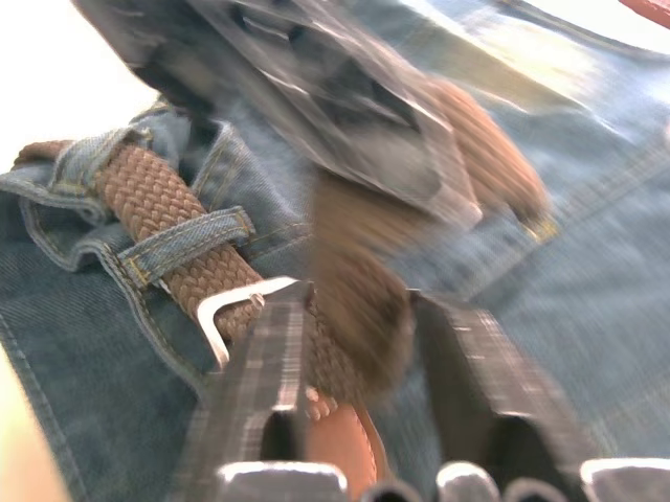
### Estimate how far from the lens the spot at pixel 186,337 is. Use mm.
About 146 mm

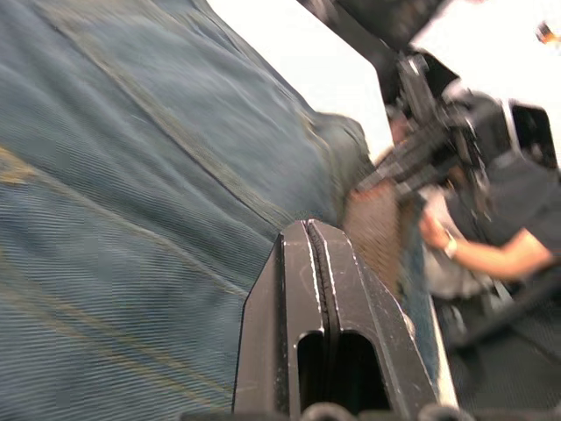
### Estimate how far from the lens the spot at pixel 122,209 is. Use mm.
About 132 mm

